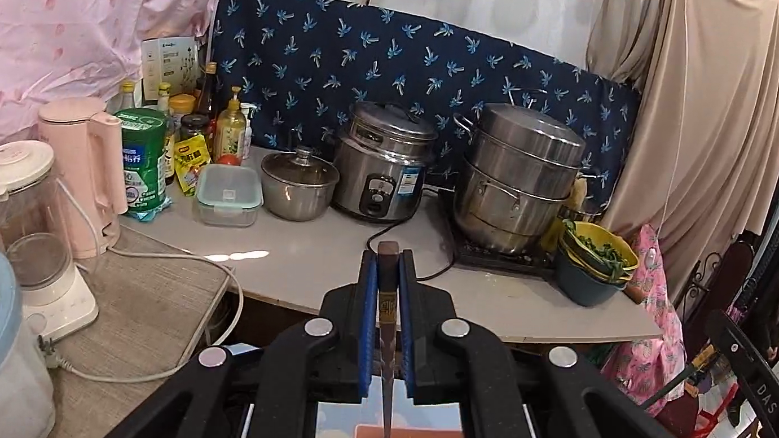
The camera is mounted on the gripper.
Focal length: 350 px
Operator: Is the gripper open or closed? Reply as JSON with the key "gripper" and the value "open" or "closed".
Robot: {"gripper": "closed"}
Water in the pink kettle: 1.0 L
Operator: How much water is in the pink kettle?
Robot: The pink kettle holds 1.0 L of water.
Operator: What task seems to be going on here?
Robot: handling a knife in a kitchen
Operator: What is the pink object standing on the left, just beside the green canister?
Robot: an electric kettle
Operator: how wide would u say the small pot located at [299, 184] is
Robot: 18.1 cm.
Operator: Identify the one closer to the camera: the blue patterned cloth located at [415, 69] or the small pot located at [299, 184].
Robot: The small pot.
